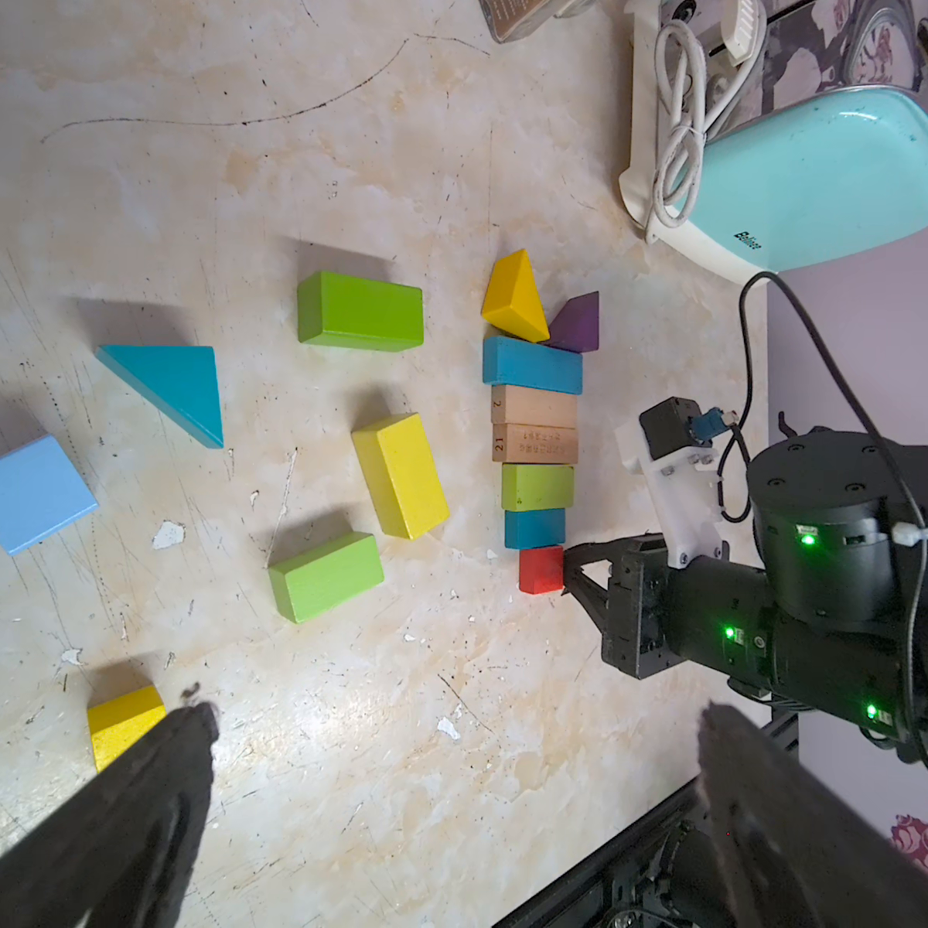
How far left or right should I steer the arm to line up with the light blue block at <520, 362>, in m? Right: 0.052 m.
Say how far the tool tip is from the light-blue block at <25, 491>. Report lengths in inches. Approximately 6.8 in.
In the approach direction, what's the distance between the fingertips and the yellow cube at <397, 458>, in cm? Approximately 18.0 cm.
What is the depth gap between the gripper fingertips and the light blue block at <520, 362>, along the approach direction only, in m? Approximately 0.278 m.
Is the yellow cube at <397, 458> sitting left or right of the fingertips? Left.
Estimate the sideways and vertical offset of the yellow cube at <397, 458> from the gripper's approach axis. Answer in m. Left: 0.025 m, then down: 0.042 m.
